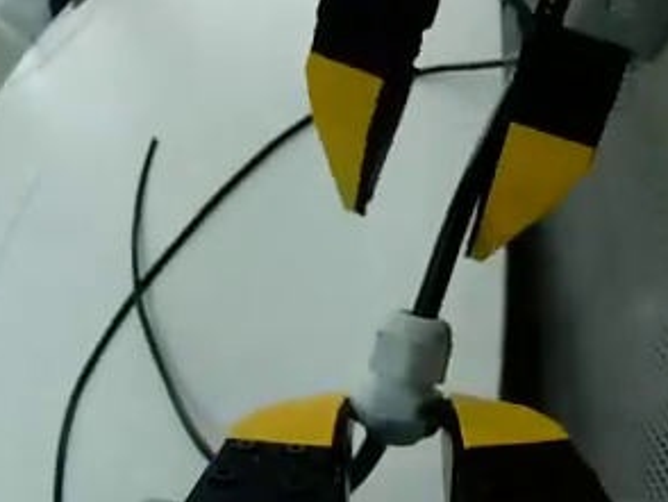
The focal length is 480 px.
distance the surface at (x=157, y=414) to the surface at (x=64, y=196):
0.316 meters
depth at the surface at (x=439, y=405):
0.111 meters
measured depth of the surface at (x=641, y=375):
0.187 meters
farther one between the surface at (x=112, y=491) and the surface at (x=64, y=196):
The surface at (x=64, y=196)
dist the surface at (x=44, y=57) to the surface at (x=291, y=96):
0.845 meters
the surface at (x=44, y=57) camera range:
0.880 meters
